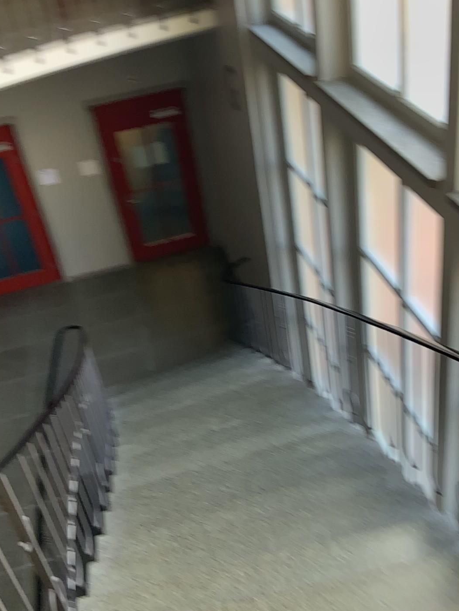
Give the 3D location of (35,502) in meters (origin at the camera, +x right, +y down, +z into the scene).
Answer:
(-0.72, 0.74, 2.63)

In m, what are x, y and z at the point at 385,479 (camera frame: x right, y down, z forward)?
(0.82, 0.91, 3.65)

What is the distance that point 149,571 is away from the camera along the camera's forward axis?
3.10 metres

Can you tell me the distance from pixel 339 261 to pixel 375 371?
108 centimetres

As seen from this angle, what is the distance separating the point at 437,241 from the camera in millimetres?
3611

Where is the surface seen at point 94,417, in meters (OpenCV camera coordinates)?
(-0.78, 0.65, 4.06)

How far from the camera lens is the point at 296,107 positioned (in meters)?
4.86

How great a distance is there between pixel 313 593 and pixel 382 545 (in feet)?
1.40

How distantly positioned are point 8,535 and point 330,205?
326cm

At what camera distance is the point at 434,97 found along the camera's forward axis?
357cm

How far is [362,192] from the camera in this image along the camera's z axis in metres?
4.47

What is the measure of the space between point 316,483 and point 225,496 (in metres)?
0.51

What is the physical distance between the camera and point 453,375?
3293 mm

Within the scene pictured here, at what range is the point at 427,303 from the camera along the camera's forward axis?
391cm

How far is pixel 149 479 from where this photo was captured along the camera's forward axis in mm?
4358

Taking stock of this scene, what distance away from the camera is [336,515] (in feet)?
10.8

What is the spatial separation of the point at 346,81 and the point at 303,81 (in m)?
0.50
